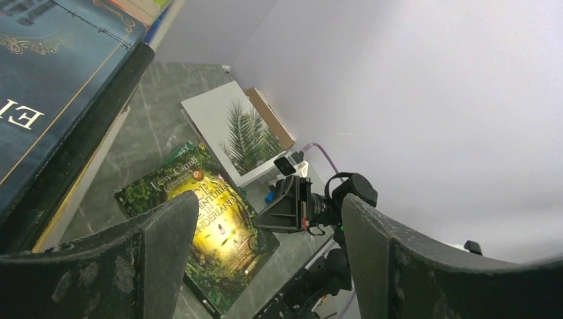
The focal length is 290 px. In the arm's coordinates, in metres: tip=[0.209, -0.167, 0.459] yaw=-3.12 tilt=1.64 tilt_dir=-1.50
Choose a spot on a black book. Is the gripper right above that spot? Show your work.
Black book: pixel (22, 228)
Spot straight below the gripper: (210, 241)
Error right in the image ≈ -0.092 m
Error up in the image ≈ -0.021 m (as if seen from straight overhead; perspective puts the point's pixel above the landing spot)
Image right, in the arm's axes = (cos(yaw), sin(yaw)) = (cos(-3.12), sin(-3.12)) = (-1.000, -0.022)
Image up, in the arm's axes = (-sin(yaw), cos(yaw)) = (0.022, -1.000)
Move = error right × image right + error up × image up = -0.092 × (-1.000, -0.022) + (-0.021) × (0.022, -1.000) = (0.092, 0.023) m
New position = tip + move = (0.209, -0.167) + (0.092, 0.023) = (0.301, -0.144) m
Length of the move = √(0.092² + 0.023²) = 0.095 m
Lined up (within 0.02 m)? 0.095 ≥ 0.02, so no
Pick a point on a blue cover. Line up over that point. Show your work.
Blue cover: pixel (69, 39)
Spot straight below the gripper: (210, 241)
Error right in the image ≈ -0.133 m
Error up in the image ≈ 0.099 m
Image right, in the arm's axes = (cos(yaw), sin(yaw)) = (cos(-3.12), sin(-3.12)) = (-1.000, -0.022)
Image up, in the arm's axes = (-sin(yaw), cos(yaw)) = (0.022, -1.000)
Move = error right × image right + error up × image up = -0.133 × (-1.000, -0.022) + 0.099 × (0.022, -1.000) = (0.135, -0.096) m
New position = tip + move = (0.209, -0.167) + (0.135, -0.096) = (0.344, -0.263) m
Length of the move = √(0.135² + (-0.096)²) = 0.166 m
Already lined up (within 0.02 m)? 0.166 ≥ 0.02, so no
